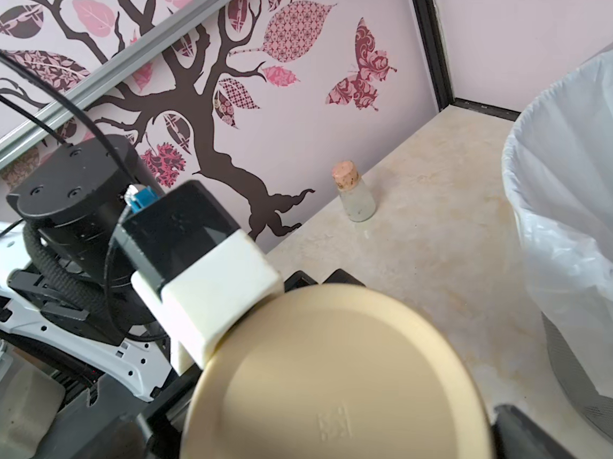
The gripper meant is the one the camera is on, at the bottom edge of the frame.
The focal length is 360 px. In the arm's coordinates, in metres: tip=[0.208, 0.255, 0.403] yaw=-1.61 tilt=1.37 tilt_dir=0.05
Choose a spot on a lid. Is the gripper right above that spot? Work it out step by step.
Lid: pixel (339, 418)
Spot straight below the gripper: (319, 431)
Gap right in the image ≈ 0.006 m
Gap up in the image ≈ 0.001 m
Image right, in the arm's axes = (cos(yaw), sin(yaw)) = (cos(-1.61), sin(-1.61)) = (-0.039, -0.999)
Image up, in the arm's axes = (-sin(yaw), cos(yaw)) = (0.999, -0.039)
Move = gap right × image right + gap up × image up = 0.006 × (-0.039, -0.999) + 0.001 × (0.999, -0.039) = (0.001, -0.006) m
New position = tip + move = (0.208, 0.255) + (0.001, -0.006) = (0.209, 0.249) m
Distance to move = √(0.001² + (-0.006)²) = 0.006 m
Lined up (within 0.02 m)? 0.006 < 0.02, so yes
